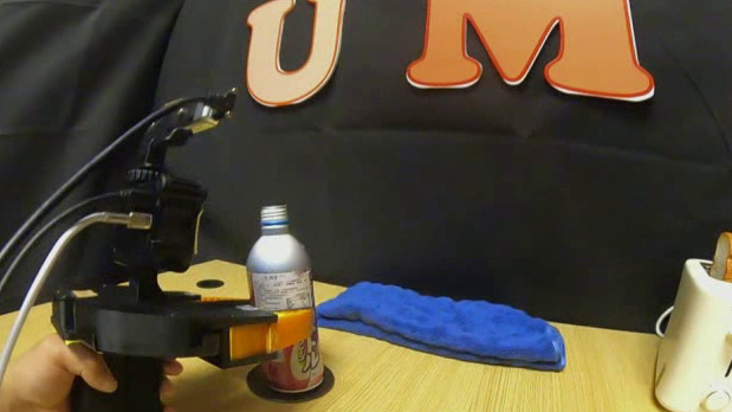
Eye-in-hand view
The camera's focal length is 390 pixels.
> Depth order question: does the bottle come after point <622, 15> going away from the camera? True or false?
false
> Do you have the blue cloth in sight? True or false?
true
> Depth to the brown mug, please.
I can't tell, because I don't see any brown mug.
> does the coaster exceed 500mm in distance from the camera
True or false?
false
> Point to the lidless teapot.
I can't see the lidless teapot here.
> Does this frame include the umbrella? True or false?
false
